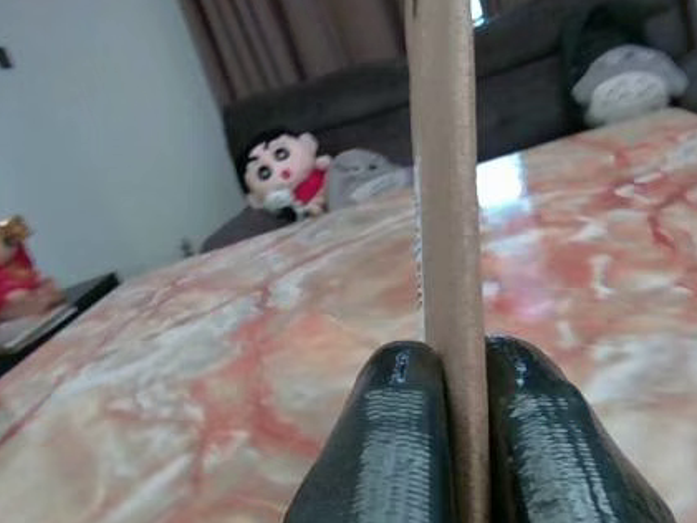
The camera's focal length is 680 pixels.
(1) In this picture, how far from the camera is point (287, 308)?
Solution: About 25.9 in
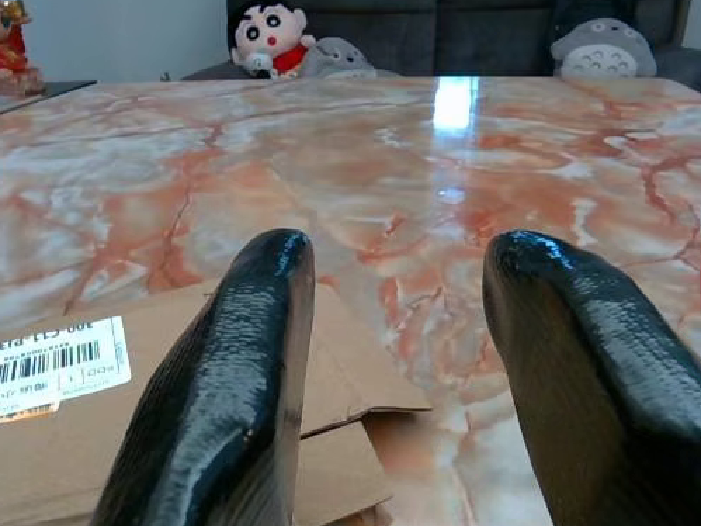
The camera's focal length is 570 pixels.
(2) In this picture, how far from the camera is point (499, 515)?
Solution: About 6.9 in
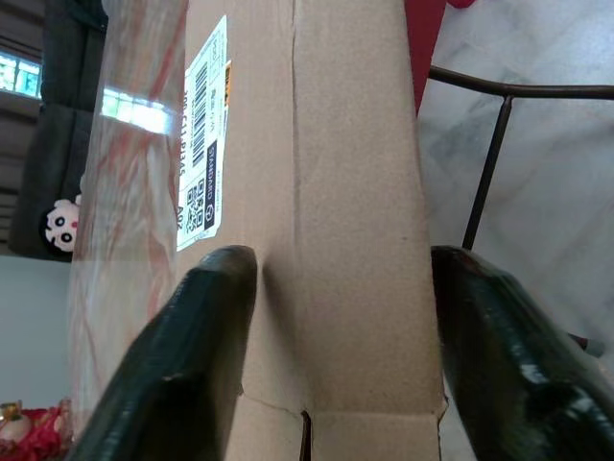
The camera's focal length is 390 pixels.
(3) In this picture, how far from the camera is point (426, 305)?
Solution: About 3.0 in
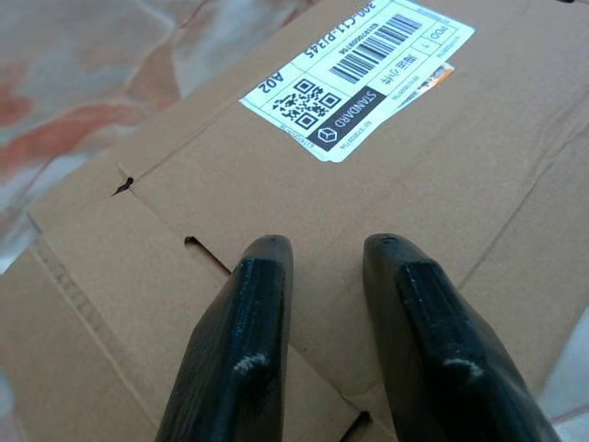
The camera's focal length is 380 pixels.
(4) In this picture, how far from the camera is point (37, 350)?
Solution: About 4.0 in
